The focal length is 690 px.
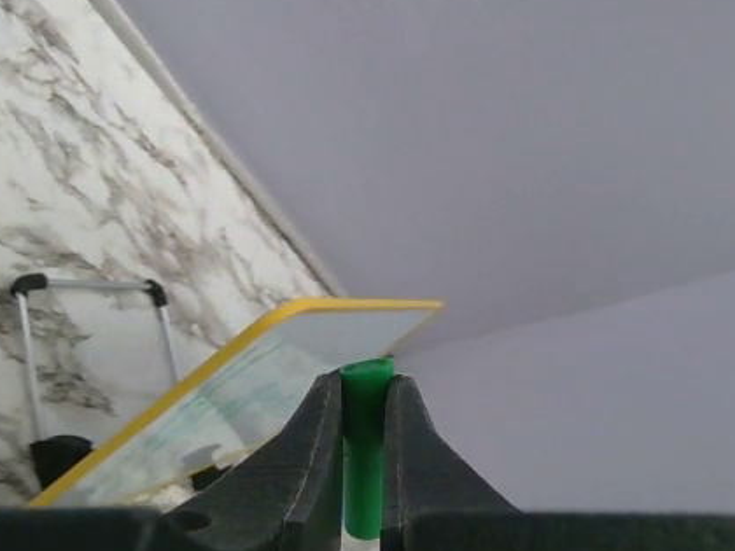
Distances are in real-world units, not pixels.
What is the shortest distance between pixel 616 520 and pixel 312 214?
84.4 cm

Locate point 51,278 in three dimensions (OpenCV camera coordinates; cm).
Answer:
(-20.2, 0.2, 44.7)

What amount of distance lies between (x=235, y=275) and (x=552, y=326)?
553 mm

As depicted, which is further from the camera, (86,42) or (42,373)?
(86,42)

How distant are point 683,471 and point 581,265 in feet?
0.994

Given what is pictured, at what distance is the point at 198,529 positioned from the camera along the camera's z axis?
2.77 inches

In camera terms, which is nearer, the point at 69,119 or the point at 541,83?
the point at 69,119

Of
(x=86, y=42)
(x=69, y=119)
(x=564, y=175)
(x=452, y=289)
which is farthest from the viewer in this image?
(x=452, y=289)

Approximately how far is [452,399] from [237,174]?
0.500 metres

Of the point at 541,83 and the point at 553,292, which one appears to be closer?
the point at 541,83

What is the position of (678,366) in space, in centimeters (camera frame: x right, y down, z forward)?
(43.1, 12.6, 92.5)

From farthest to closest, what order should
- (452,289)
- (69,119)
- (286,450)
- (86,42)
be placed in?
(452,289) → (86,42) → (69,119) → (286,450)

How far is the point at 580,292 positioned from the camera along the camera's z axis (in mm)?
1003

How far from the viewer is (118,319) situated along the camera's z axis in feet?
1.666

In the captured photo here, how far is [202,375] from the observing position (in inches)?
11.48

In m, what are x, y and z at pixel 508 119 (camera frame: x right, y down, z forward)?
(0.155, -0.170, 0.751)

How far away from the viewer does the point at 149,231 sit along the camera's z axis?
22.75 inches

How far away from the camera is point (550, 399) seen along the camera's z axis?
98.3 centimetres

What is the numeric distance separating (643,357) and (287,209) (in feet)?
1.764

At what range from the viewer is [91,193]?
1.711 ft

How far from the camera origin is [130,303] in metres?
0.526

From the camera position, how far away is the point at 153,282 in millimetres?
554

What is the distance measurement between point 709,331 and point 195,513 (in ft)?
3.244
